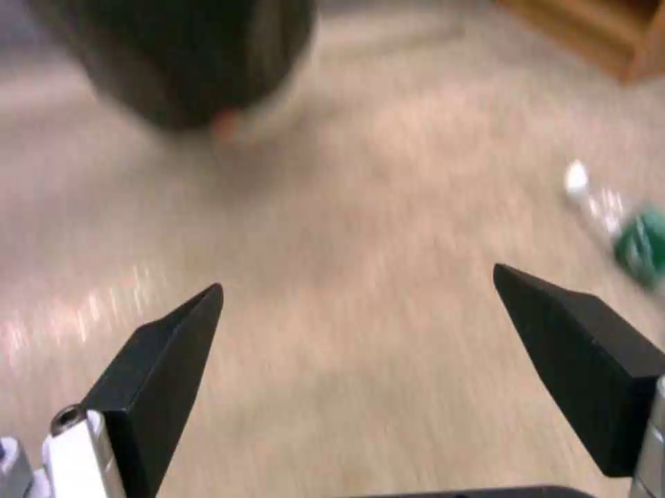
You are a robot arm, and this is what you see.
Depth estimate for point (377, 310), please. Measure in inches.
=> Roughly 15 in from the viewpoint.
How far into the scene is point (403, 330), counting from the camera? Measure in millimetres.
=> Looks like 370 mm.
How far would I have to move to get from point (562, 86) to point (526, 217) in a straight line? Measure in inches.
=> approx 15 in
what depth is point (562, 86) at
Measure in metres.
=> Roughly 0.72 m from the viewpoint.
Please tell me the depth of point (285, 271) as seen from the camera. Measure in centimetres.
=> Maybe 40 cm.
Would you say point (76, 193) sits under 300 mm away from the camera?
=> no
